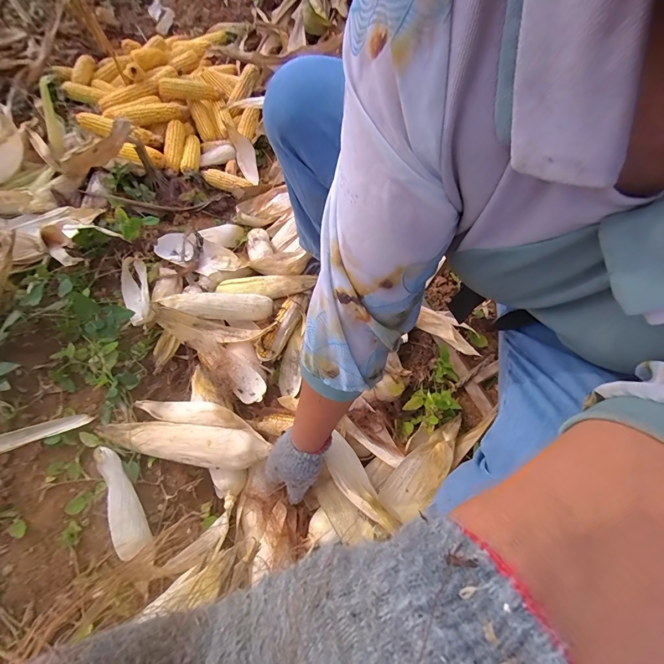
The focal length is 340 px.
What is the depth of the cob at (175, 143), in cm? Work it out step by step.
Edge pixels: (179, 120), (169, 167)
Actual size ~ 14.9 cm
Apparent size = sqrt((179 - 169)**2 + (167 - 120)**2) = 48 px
Depth = focal length * actual size / apparent size = 340 * 14.9 / 48 = 105.5 cm
